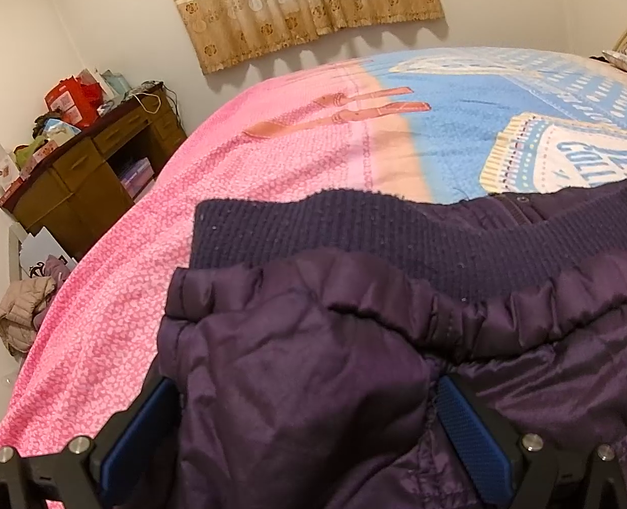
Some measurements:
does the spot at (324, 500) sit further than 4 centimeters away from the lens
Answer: Yep.
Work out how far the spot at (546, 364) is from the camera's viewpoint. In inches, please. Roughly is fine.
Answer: About 3 inches.
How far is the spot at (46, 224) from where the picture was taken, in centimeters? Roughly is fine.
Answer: About 108 centimeters.
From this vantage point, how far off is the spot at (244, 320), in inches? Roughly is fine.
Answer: About 3 inches.
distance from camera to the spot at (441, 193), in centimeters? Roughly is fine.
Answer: About 24 centimeters.
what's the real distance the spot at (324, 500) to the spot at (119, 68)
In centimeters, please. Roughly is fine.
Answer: About 248 centimeters.
